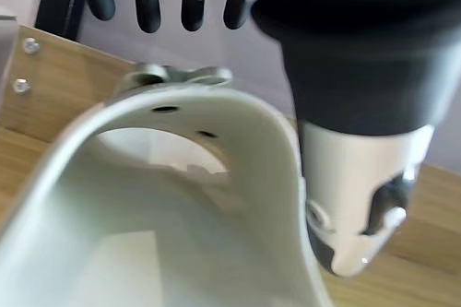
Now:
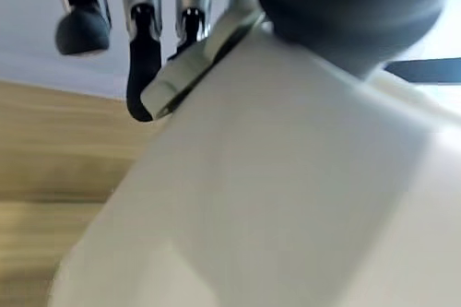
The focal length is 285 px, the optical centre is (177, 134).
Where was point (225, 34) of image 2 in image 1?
moved
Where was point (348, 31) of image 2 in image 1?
on the gripper
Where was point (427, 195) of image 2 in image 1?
out of view
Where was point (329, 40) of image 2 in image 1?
on the gripper
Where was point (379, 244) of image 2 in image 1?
out of view
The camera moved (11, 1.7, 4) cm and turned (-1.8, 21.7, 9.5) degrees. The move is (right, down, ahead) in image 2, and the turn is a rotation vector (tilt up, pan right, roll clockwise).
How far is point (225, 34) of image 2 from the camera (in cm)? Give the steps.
Same point in image 1: it moved, so can't triangulate
Depth: about 8.8 cm
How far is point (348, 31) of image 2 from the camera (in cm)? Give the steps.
Same point in image 1: it moves with the camera, so can't triangulate
Depth: about 6.0 cm
